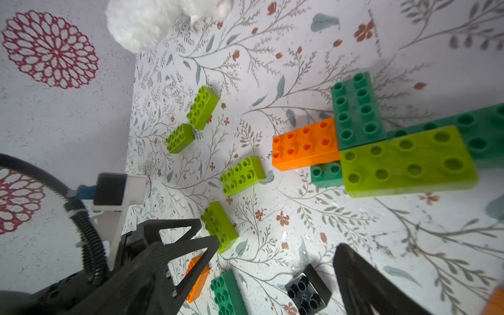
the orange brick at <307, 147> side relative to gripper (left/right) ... right
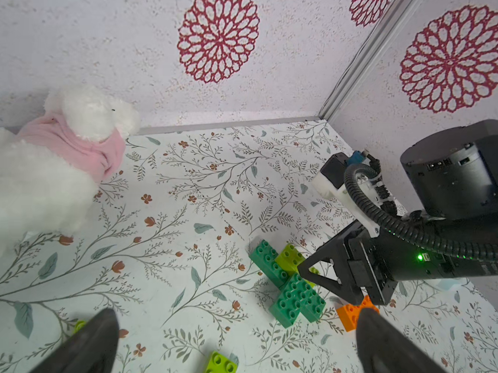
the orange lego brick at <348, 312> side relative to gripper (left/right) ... right
